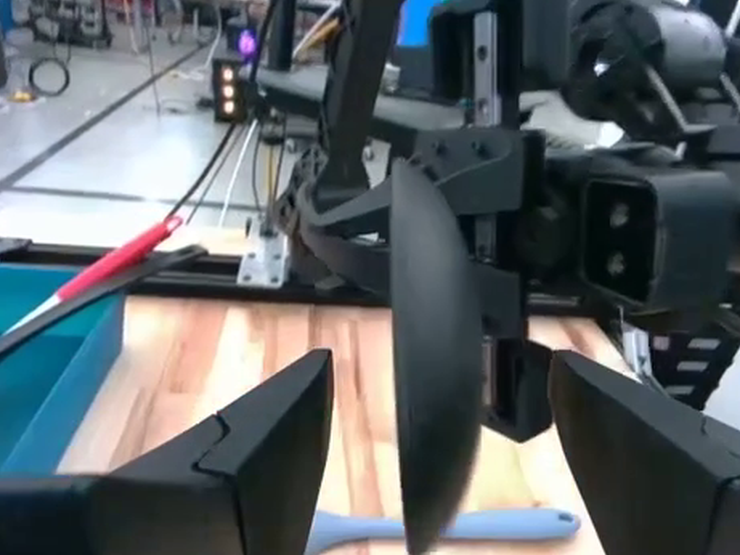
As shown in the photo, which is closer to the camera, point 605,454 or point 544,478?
point 605,454

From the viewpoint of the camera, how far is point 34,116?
3.618 metres

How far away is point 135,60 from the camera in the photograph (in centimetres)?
522.9

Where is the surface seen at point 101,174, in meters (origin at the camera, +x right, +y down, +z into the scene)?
(-1.486, -0.576, 2.955)

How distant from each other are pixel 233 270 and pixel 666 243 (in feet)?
1.720

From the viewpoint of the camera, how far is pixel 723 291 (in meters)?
0.175

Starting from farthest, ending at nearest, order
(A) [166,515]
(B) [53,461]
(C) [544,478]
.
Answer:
(C) [544,478] → (B) [53,461] → (A) [166,515]

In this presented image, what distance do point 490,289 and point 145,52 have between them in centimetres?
586.5

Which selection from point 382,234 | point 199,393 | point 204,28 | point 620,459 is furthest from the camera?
point 204,28

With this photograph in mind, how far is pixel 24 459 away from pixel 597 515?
1.168 ft

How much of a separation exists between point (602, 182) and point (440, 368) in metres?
0.149

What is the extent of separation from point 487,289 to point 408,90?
91.0 centimetres

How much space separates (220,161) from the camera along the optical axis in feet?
10.811

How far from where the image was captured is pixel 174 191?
287.2cm

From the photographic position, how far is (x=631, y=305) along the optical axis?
0.184m

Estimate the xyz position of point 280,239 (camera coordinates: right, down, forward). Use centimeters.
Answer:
(-11.5, -4.9, 67.8)

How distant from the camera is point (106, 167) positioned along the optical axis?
305.0cm

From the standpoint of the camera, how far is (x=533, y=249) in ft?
0.696

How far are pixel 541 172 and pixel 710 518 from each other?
0.166 meters

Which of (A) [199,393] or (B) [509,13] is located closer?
(B) [509,13]

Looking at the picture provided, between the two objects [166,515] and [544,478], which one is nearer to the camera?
[166,515]

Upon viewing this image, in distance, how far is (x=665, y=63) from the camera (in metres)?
0.226

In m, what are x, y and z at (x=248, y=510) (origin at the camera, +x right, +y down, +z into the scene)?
(-0.015, 0.028, 0.063)
